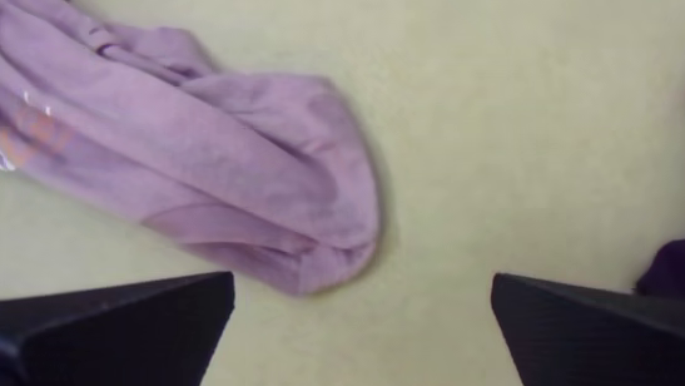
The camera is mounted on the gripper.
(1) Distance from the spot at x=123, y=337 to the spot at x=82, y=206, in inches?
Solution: about 8 in
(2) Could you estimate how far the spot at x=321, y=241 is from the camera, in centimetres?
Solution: about 21 cm
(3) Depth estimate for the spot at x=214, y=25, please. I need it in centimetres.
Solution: about 24 cm
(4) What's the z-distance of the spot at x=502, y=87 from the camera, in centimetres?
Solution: about 23 cm
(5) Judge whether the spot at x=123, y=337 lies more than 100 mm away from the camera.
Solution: no
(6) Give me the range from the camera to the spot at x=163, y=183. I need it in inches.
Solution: about 8 in
